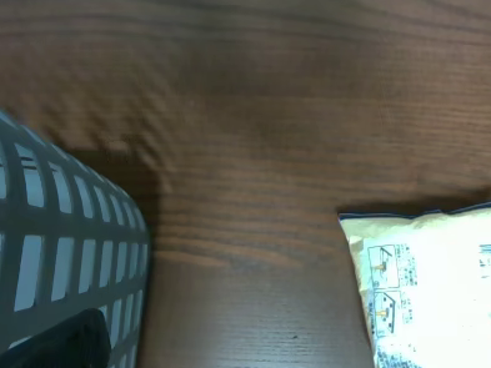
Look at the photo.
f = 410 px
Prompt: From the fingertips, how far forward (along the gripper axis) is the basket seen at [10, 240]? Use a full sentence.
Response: To be level with the basket seen at [10, 240], the gripper must still advance 45 millimetres.

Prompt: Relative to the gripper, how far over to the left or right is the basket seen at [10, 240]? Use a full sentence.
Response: I need to move sideways to line up with the basket seen at [10, 240], and the move is 98 millimetres left.

